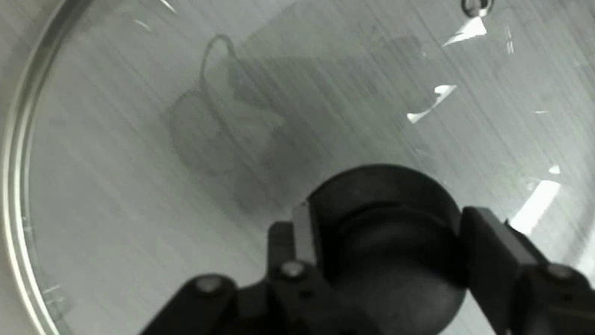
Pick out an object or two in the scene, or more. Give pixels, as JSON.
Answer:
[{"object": "tiny metal ring", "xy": [477, 1]}]

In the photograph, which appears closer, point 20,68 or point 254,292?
point 254,292

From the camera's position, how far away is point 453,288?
0.160 metres

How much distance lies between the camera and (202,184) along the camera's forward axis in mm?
222

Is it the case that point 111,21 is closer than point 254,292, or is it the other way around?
point 254,292

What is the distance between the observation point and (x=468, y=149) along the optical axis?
226 millimetres

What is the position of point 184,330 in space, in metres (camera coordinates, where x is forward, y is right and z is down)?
(0.102, -0.021, 0.031)

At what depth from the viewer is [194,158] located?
0.219 m

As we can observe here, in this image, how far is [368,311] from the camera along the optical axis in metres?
0.158

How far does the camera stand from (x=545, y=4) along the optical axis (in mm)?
212

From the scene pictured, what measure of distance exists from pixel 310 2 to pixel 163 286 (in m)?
0.132

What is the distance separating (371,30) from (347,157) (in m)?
0.050

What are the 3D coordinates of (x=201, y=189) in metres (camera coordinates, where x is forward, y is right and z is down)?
(0.223, -0.039, 0.009)

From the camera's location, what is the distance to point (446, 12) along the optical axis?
21.1cm

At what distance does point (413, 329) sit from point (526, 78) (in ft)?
0.384

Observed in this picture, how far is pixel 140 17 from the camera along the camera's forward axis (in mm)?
203

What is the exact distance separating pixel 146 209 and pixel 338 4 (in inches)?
4.41
